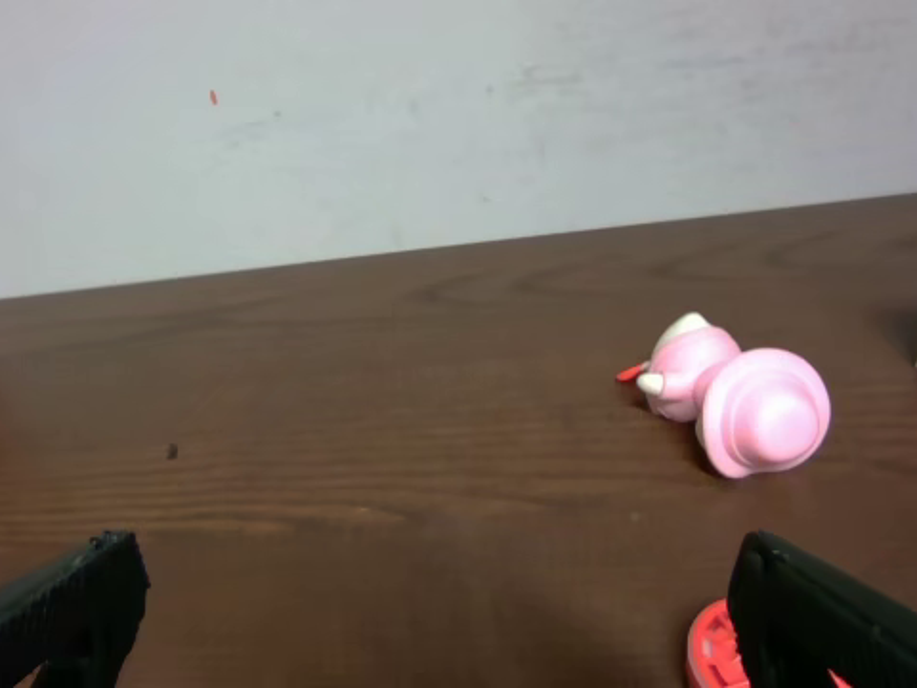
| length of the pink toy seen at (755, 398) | 9.7 centimetres |
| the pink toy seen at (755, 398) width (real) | 5.5 centimetres |
